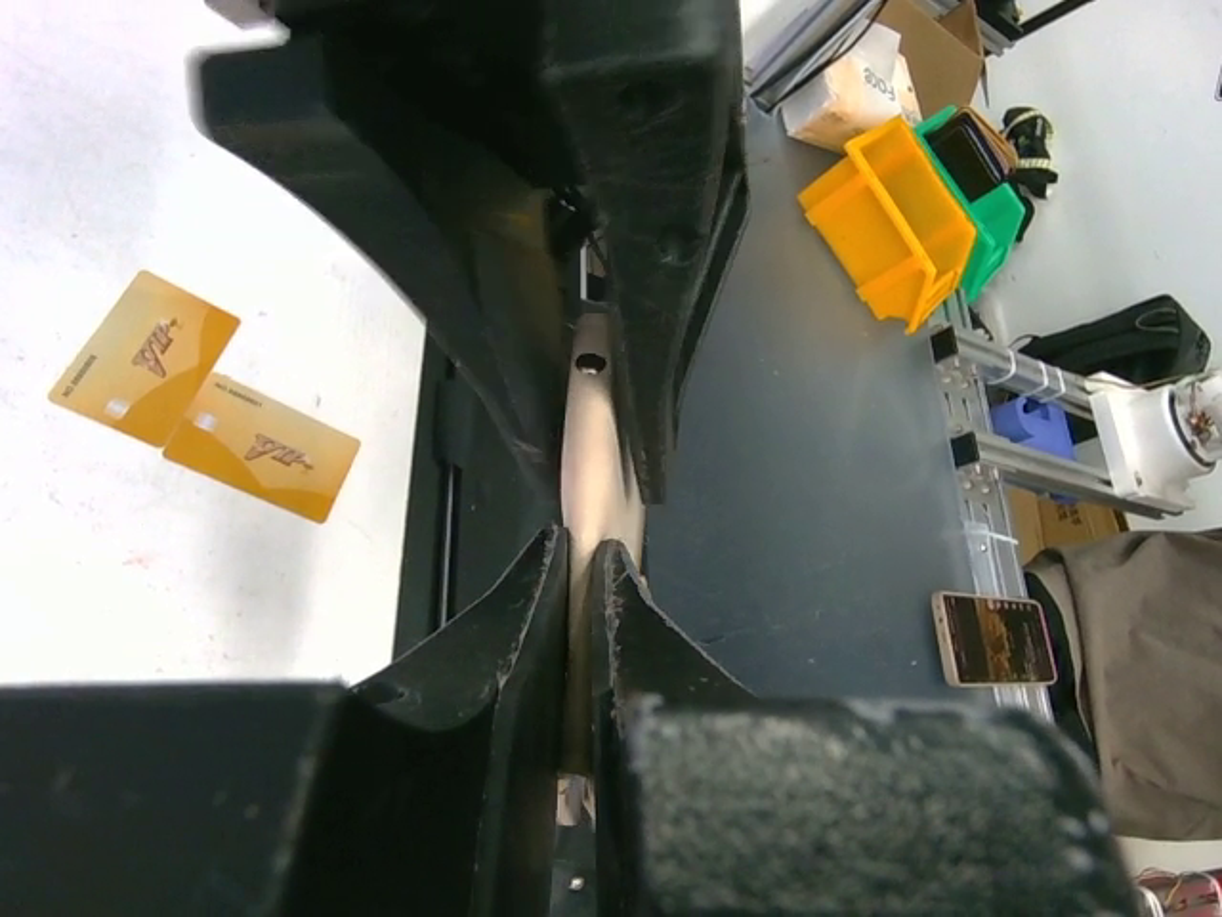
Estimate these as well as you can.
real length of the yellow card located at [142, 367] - 8.1 cm
